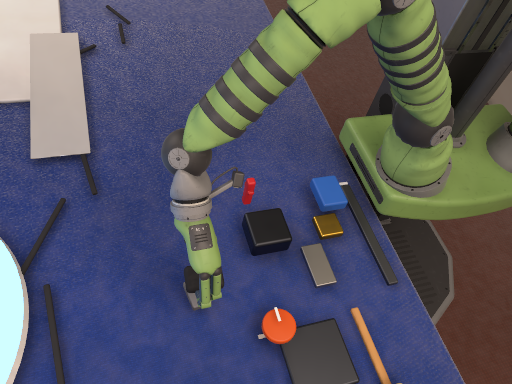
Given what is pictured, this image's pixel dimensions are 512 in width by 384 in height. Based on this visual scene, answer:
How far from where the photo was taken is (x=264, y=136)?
3.931ft

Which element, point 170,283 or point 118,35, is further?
point 118,35

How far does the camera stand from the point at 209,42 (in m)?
1.412

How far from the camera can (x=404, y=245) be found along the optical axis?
1653mm

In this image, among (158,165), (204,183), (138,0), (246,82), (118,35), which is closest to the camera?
(246,82)

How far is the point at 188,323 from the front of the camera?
856mm

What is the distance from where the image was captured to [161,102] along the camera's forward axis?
47.68 inches

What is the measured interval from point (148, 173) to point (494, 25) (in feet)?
2.872

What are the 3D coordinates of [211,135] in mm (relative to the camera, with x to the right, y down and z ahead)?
(-63, -80, 627)

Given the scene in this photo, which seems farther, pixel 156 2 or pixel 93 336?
pixel 156 2

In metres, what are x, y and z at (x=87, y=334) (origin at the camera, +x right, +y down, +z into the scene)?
(-0.310, 0.262, 0.813)

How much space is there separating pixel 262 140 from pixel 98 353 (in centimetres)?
65.5

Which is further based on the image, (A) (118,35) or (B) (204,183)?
(A) (118,35)

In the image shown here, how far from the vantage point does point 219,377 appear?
31.74 inches

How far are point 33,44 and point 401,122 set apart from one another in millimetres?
1023

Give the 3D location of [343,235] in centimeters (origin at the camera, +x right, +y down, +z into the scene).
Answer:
(20.7, 10.3, 104.3)

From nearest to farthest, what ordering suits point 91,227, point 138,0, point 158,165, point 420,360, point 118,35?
1. point 420,360
2. point 91,227
3. point 158,165
4. point 118,35
5. point 138,0

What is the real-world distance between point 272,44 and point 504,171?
0.838 metres

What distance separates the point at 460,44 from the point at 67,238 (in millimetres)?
983

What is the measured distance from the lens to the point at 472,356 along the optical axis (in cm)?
171.2

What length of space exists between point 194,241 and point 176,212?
54 millimetres

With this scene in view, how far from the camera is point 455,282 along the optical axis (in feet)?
6.250

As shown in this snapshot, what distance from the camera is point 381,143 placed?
111.5 centimetres
